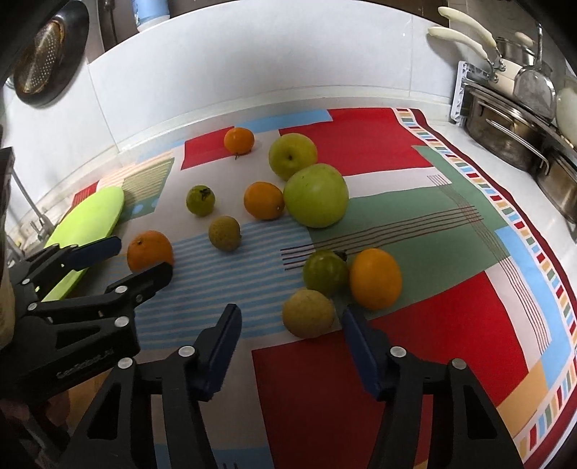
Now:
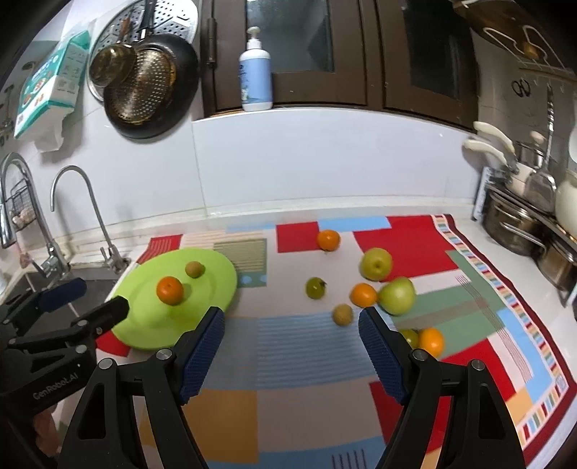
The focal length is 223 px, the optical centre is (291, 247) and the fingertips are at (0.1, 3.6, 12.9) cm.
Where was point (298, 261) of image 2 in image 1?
[200, 174]
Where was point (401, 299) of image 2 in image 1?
[318, 198]
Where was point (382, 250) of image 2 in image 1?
[301, 136]
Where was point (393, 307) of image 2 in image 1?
[310, 215]
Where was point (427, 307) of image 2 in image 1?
[379, 216]
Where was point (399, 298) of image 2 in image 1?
[314, 198]
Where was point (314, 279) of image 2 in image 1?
[196, 188]
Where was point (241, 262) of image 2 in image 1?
[141, 190]
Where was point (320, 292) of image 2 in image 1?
[205, 205]
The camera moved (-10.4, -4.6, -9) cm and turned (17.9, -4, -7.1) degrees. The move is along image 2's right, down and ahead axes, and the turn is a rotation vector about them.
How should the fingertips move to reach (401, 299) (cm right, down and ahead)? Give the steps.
In image 1: (318, 198)
Lens distortion: too large to triangulate
Estimated depth ≈ 24.5 cm
Right of the camera ≈ 13.5 cm
Down from the camera ≈ 6.3 cm
From the fingertips = (right, down, depth) − fingertips = (13.5, 6.3, 24.5) − (0.1, 3.6, 12.9) = (13.4, 2.7, 11.6) cm
Would the fingertips close on that exact spot? no
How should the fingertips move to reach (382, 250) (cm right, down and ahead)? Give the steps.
In image 1: (301, 136)
Lens distortion: too large to triangulate
Estimated depth ≈ 31.4 cm
Right of the camera ≈ 13.6 cm
Down from the camera ≈ 0.4 cm
From the fingertips = (right, down, depth) − fingertips = (13.6, 0.4, 31.4) − (0.1, 3.6, 12.9) = (13.5, -3.2, 18.5) cm
Would the fingertips close on that exact spot? no
